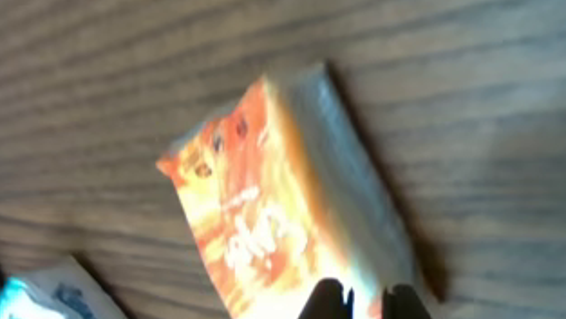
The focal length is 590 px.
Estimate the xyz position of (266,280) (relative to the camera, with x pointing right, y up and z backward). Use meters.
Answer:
(-0.003, -0.029, -0.149)

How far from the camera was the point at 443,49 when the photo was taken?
0.135 meters

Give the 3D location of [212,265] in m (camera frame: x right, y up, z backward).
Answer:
(-0.017, -0.027, -0.161)

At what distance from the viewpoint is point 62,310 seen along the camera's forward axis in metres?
0.220

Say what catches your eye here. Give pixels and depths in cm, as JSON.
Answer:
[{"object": "orange packet", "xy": [283, 218], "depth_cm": 14.0}]

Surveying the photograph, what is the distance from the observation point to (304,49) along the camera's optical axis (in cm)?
15.8

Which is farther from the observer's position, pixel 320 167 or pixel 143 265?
pixel 143 265

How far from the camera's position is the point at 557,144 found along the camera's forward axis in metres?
0.127

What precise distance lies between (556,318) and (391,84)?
0.231ft

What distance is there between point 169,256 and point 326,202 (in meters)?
0.093

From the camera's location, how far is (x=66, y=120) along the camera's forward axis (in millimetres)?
223

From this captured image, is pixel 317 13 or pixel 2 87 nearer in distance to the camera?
pixel 317 13

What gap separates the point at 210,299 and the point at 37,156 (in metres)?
0.089

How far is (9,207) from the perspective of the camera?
0.850 ft

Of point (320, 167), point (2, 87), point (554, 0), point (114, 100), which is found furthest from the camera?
point (2, 87)

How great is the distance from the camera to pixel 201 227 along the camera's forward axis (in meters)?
0.160

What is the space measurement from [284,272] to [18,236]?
0.157m

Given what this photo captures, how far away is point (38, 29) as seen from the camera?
218 mm
